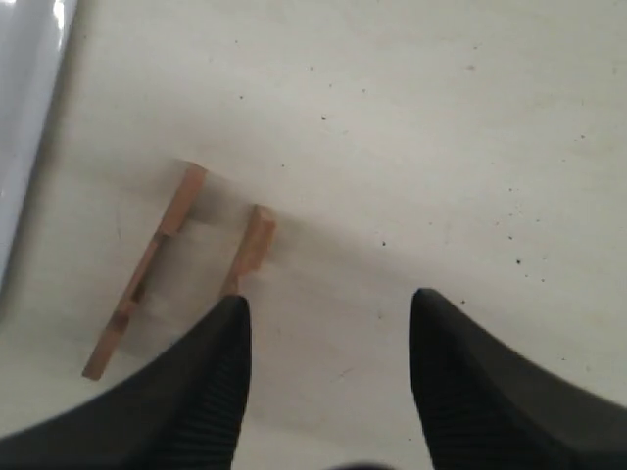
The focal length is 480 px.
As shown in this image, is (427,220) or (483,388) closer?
(483,388)

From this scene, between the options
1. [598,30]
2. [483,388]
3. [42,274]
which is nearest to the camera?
[483,388]

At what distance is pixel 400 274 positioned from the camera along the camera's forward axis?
0.194 metres

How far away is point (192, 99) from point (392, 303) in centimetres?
11.0

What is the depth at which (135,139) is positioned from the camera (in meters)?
0.168

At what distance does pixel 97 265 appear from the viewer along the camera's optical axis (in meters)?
0.174

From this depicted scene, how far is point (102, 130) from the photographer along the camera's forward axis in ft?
0.544

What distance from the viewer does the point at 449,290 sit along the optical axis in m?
0.199

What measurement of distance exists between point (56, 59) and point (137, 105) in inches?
1.08

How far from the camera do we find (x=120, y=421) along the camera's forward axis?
63mm

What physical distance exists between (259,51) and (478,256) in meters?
0.118

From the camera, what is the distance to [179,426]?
6.4 cm

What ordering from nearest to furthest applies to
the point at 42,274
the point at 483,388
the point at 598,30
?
the point at 483,388, the point at 42,274, the point at 598,30

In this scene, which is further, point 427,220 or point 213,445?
point 427,220

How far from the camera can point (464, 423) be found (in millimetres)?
83

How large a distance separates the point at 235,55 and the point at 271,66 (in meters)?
0.013

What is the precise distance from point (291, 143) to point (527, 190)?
0.098m

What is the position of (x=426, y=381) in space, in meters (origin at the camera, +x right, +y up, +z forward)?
(0.025, -0.036, 0.105)

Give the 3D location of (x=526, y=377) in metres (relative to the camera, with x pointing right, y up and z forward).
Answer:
(0.034, -0.026, 0.077)

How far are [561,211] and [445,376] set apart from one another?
0.451ft

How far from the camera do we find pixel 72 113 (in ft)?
0.534

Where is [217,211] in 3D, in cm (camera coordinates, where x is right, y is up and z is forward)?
(-3.5, 0.2, 17.7)

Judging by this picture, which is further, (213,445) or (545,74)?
(545,74)
